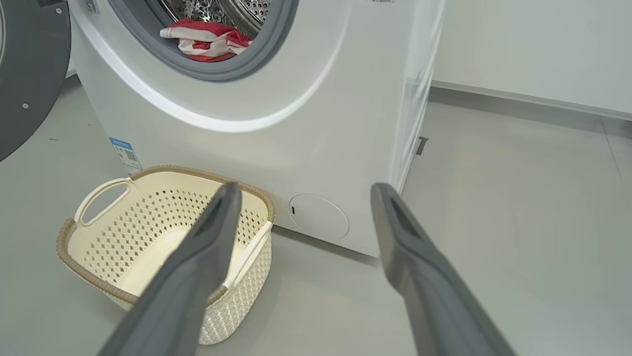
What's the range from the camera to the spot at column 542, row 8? around 0.78 m
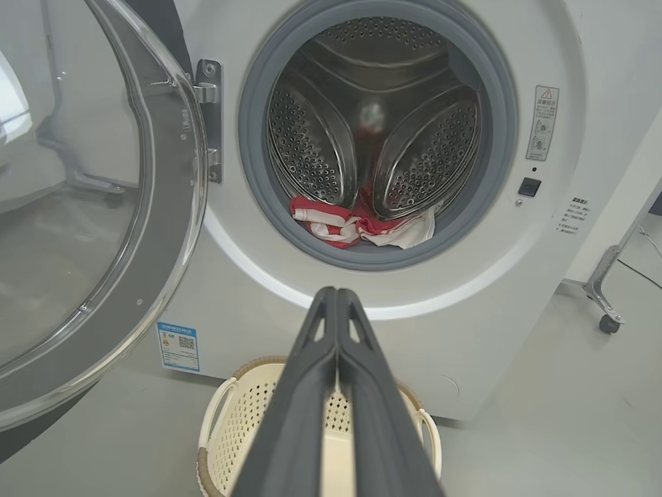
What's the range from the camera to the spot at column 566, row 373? around 0.82 m
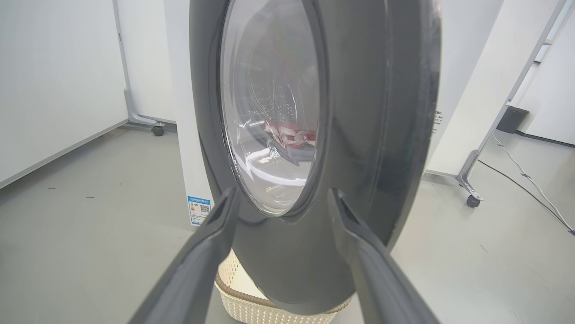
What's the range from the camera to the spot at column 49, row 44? around 0.70 m
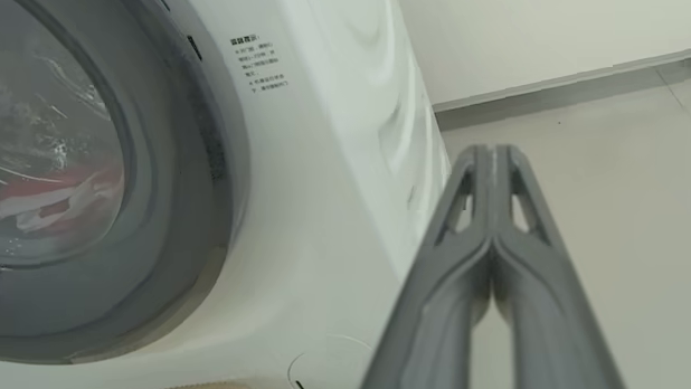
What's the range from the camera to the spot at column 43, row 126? around 0.60 m
